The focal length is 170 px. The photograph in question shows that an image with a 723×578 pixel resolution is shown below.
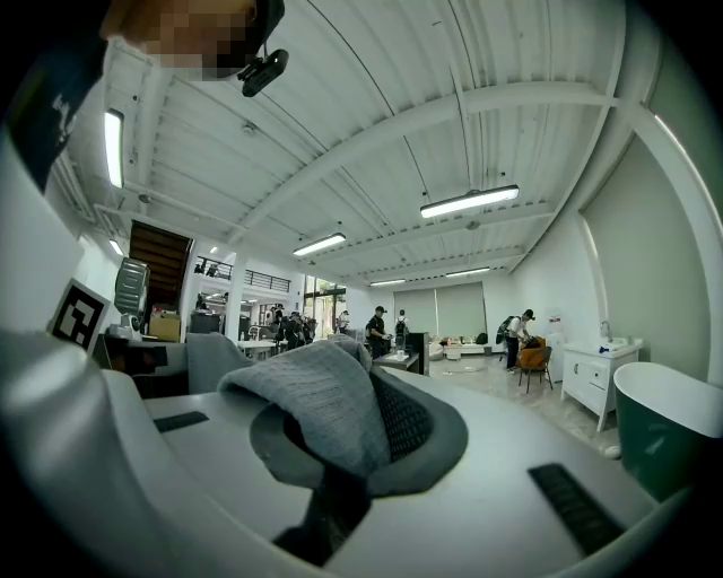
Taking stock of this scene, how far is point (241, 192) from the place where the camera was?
1963mm

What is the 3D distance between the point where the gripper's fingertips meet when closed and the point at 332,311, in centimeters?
492.8

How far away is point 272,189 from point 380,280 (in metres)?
3.62

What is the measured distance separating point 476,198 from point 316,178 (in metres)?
1.76

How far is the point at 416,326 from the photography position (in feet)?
18.14

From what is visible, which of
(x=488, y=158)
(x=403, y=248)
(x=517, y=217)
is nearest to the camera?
(x=488, y=158)

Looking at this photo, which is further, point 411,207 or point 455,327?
point 455,327

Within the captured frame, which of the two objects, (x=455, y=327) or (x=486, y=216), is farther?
(x=455, y=327)

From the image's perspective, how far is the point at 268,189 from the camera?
6.482 feet

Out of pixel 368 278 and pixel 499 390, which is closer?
pixel 499 390

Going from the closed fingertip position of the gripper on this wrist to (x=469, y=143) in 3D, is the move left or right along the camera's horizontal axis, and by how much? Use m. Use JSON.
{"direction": "right", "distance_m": 0.945}

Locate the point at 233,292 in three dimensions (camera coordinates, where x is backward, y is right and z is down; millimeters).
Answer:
(-3050, -2655, 206)

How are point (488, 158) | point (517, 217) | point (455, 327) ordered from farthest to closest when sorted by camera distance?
1. point (455, 327)
2. point (517, 217)
3. point (488, 158)

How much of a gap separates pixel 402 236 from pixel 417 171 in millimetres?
1395

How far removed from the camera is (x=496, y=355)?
4.52 meters

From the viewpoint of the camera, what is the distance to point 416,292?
553.5 cm

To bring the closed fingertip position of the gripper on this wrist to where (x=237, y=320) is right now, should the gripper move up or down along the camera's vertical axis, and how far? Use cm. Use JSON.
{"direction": "down", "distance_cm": 71.0}

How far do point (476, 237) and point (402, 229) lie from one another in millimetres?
1648

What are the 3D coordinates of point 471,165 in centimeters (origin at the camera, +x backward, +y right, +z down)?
(-133.7, 108.1, -116.7)

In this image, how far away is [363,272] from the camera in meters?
5.11

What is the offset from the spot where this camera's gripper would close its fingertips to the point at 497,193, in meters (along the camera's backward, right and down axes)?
(-1.374, 1.497, -1.040)

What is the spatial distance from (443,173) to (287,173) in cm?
185.4

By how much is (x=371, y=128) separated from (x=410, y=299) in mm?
5015

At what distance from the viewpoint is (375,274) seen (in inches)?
198.51

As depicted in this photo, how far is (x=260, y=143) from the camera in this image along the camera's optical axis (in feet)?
4.31

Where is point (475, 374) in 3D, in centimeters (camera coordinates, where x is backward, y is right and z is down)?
(-317.5, 251.3, 204.3)

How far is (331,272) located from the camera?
498.3 cm
